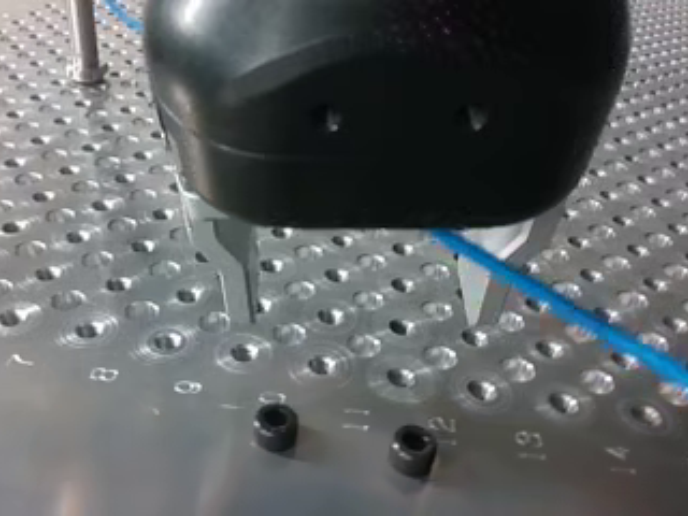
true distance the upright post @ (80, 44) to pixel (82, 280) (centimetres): 16
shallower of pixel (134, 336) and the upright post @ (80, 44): pixel (134, 336)
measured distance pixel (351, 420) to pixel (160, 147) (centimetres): 15
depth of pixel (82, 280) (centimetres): 18
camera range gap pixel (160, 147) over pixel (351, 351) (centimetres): 9
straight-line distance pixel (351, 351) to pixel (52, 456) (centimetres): 7
